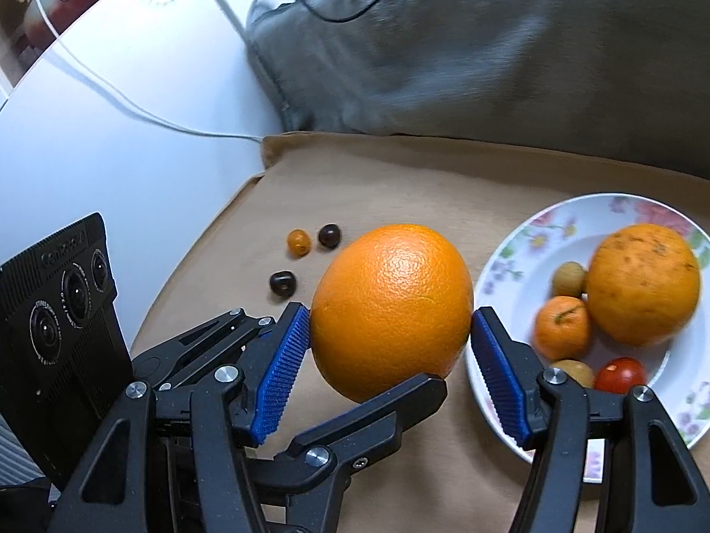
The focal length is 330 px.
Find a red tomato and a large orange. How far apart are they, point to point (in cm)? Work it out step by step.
Red tomato: pixel (622, 372), depth ≈ 12.1 cm
Large orange: pixel (391, 310), depth ≈ 10.3 cm
Gap across the image ≈ 12.7 cm
Depth gap = 12.1 − 10.3 = 1.8 cm
Distance = √(gap across the image² + depth gap²) = √(12.7² + 1.8²) = 12.8 cm
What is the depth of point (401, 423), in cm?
9.0
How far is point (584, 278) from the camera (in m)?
0.165
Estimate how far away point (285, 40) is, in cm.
34.4
